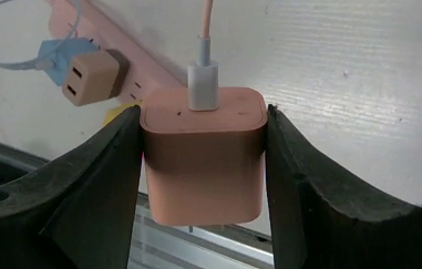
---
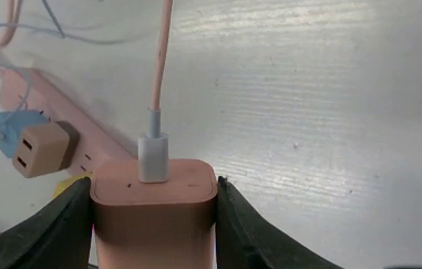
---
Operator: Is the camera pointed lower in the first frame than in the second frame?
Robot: yes
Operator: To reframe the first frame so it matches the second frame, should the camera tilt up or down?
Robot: up
